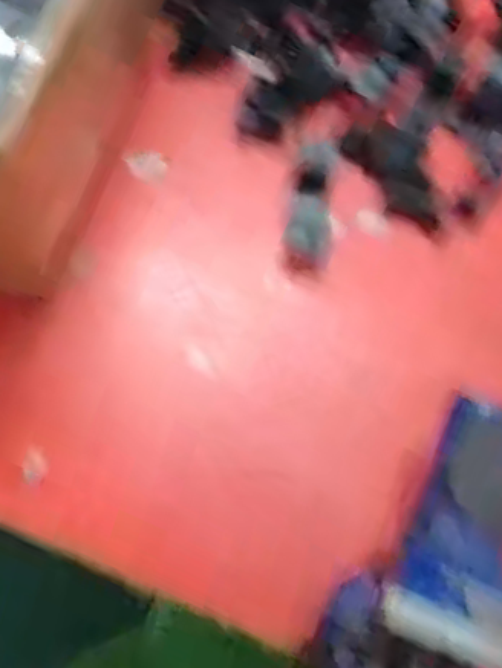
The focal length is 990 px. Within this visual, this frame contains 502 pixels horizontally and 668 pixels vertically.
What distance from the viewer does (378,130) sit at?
1.714 ft

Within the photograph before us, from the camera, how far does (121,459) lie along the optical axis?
0.503 meters

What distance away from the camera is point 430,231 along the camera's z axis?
0.519m

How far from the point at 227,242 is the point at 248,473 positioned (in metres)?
0.118

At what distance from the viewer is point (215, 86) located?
526mm

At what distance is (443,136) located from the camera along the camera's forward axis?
0.525 meters

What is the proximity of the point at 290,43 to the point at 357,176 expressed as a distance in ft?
0.269

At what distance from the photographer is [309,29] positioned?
52.5 cm

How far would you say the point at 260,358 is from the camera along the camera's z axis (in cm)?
50.5

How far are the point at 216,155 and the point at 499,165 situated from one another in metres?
0.147

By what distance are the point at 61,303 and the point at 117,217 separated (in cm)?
5.3

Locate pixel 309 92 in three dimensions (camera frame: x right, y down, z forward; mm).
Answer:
(32, -129, 523)

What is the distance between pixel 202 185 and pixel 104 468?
155 mm

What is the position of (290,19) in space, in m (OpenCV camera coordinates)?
(0.022, -0.171, 0.525)

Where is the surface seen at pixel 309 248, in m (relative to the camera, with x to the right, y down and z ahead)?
(0.031, -0.045, 0.518)

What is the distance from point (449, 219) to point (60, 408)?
0.223 m

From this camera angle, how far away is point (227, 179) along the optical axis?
524 millimetres

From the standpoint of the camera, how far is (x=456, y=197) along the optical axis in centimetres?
51.8
